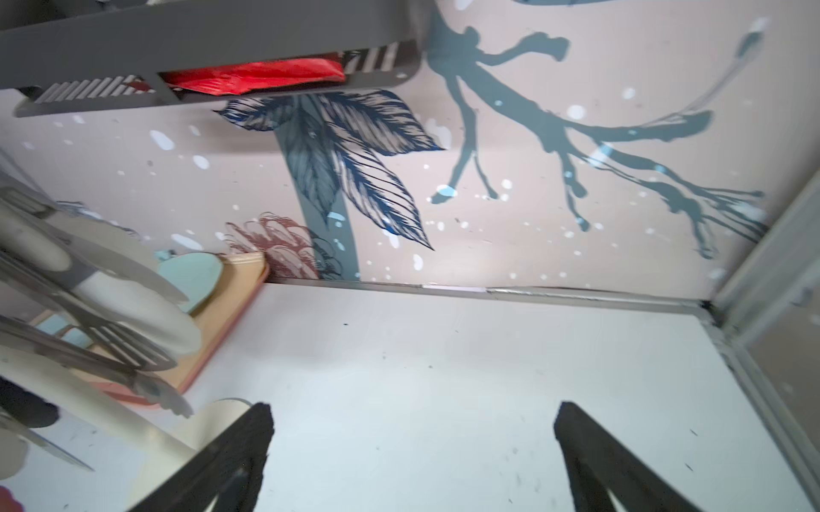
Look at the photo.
Measured from the fingertips, the kitchen utensil rack near [72, 61] is 0.335 m away.
